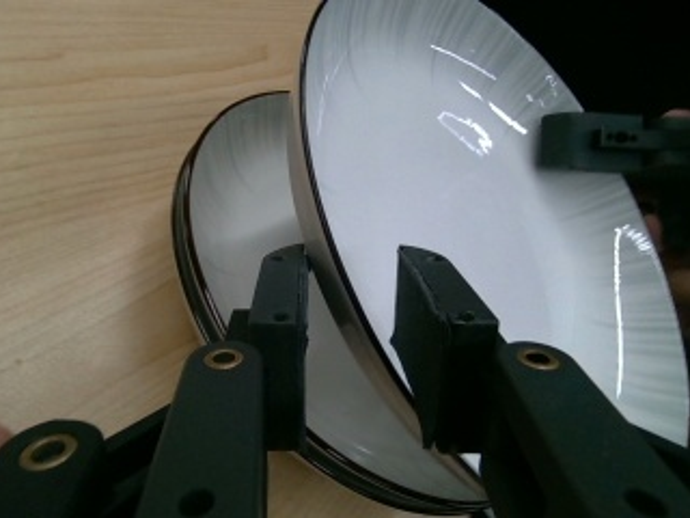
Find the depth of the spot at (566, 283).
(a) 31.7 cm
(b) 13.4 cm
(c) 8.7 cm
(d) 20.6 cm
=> d
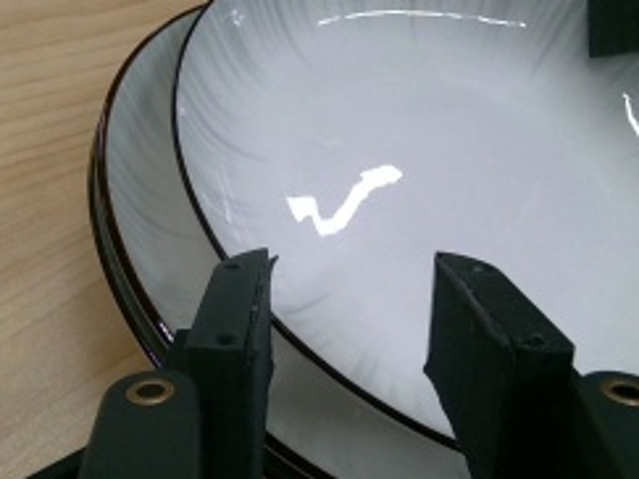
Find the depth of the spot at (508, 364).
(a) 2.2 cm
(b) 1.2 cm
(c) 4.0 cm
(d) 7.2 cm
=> d
